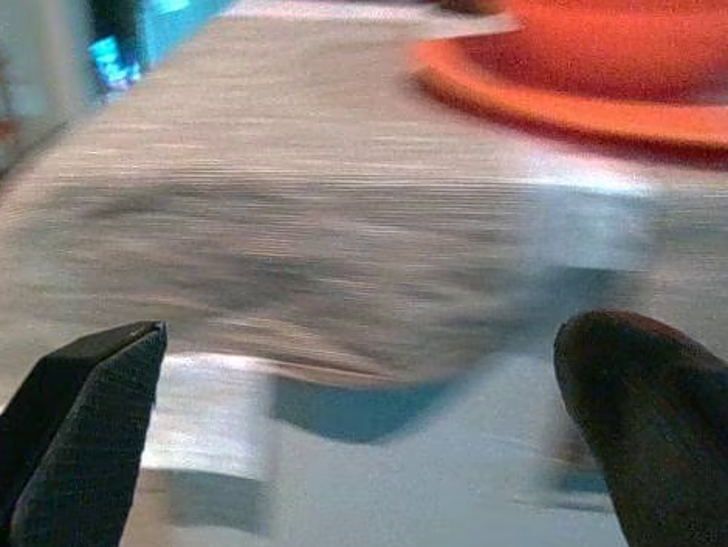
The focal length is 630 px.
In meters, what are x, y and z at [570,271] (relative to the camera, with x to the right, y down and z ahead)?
(0.082, -0.001, 0.254)

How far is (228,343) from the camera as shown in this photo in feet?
0.845

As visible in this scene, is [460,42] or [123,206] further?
[460,42]

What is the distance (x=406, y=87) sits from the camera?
320mm

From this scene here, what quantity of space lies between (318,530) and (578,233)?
0.237 metres

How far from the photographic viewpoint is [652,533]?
78mm

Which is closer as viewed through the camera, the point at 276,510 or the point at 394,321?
the point at 394,321

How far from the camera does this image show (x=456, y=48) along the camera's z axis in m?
0.363

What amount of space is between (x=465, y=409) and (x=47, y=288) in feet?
0.654

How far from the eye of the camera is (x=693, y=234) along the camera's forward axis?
0.239 meters

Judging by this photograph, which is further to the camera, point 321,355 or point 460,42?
point 460,42

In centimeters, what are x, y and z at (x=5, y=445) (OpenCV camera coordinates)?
(-3.9, 1.9, 6.5)

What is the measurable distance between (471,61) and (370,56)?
70 mm

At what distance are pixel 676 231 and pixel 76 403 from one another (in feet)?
0.744

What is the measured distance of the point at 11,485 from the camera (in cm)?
6.0

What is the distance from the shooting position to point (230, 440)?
25.9 centimetres

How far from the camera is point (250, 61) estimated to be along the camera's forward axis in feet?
1.208

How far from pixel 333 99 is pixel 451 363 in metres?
0.134

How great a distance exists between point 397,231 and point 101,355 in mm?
162

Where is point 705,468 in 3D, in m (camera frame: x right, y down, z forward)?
(0.037, 0.021, 0.070)

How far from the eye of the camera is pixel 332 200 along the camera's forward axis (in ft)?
0.745
